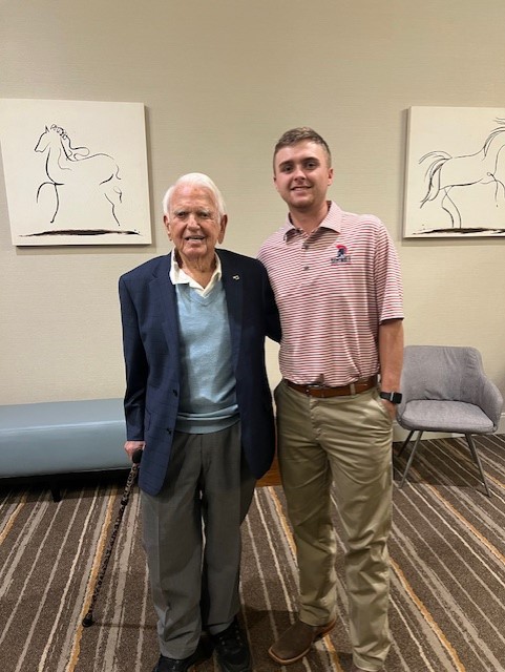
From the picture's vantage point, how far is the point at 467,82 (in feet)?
10.2

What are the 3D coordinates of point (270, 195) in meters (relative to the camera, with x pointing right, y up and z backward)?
(0.11, 0.89, -3.06)

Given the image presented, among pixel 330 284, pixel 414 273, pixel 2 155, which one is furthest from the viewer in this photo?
pixel 414 273

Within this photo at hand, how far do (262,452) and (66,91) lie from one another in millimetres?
2425

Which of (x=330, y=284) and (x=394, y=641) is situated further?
(x=394, y=641)

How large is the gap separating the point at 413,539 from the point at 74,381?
2.18 meters

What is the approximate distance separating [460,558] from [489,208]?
2239mm

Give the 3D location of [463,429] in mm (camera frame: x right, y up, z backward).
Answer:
(1189, -529, -2719)

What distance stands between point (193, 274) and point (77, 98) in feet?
6.47

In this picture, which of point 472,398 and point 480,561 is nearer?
point 480,561

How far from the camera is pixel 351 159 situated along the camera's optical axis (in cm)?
308

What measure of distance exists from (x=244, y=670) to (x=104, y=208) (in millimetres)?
2434

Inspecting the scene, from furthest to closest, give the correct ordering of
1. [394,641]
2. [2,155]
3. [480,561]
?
[2,155] → [480,561] → [394,641]

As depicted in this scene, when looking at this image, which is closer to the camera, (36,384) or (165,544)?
(165,544)

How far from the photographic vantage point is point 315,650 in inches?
67.7

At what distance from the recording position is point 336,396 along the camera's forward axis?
147 centimetres

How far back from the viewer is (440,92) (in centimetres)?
309

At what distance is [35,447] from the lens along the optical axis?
8.63ft

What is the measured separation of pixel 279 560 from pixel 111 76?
9.03 ft

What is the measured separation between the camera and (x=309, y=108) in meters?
2.99

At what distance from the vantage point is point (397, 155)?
10.3 ft

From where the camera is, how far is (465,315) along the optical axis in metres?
3.42

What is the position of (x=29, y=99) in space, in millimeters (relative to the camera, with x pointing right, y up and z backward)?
(-1262, 1342, -2736)
